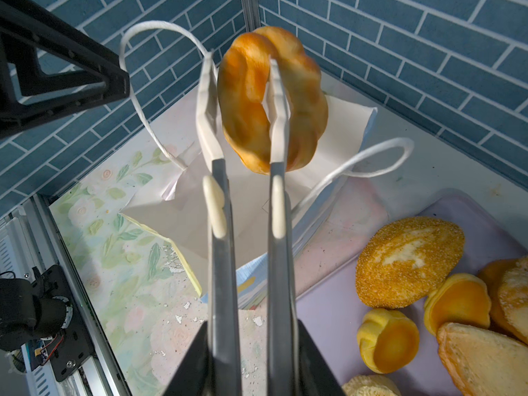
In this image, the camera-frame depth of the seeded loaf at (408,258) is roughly 32.9 cm.
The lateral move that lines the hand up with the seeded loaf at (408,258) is 22.8 cm right.
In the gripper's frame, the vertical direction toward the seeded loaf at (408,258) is down.
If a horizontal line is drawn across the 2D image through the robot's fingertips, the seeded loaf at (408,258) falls above it.
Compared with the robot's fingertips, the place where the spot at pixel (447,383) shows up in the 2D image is lower.
